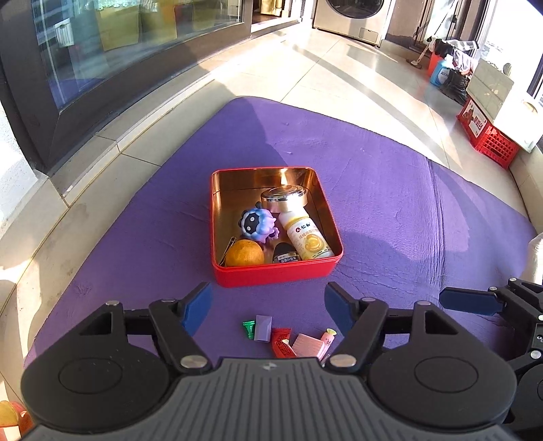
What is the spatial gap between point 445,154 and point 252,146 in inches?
25.33

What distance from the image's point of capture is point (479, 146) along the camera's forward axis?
29.49 inches

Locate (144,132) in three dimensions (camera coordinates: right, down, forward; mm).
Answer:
(-319, -248, 573)

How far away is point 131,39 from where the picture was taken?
1.692 ft

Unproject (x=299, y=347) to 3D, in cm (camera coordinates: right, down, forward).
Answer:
(4.1, 15.4, 30.7)

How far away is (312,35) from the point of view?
4.496 feet

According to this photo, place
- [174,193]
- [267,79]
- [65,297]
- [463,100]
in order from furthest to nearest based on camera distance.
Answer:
1. [463,100]
2. [267,79]
3. [174,193]
4. [65,297]

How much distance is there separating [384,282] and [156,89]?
2.577 feet

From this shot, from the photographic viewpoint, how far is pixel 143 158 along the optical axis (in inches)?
20.41

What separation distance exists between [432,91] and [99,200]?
1633 millimetres

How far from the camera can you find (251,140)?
549 millimetres

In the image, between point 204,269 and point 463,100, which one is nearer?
point 204,269

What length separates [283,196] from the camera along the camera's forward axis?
0.38 m

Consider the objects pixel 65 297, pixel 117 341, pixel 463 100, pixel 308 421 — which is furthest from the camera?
pixel 463 100

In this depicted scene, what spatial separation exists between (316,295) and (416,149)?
58.6cm

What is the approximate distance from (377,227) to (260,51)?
1.01 metres

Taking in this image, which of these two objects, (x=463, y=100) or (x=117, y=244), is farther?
(x=463, y=100)

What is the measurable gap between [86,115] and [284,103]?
53.4cm

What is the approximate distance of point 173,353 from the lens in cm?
6.2

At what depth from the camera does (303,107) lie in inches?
27.42

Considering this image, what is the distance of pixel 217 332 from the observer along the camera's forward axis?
317 millimetres

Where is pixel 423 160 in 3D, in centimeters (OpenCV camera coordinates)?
(42.7, -18.7, 59.3)

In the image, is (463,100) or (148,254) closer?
(148,254)
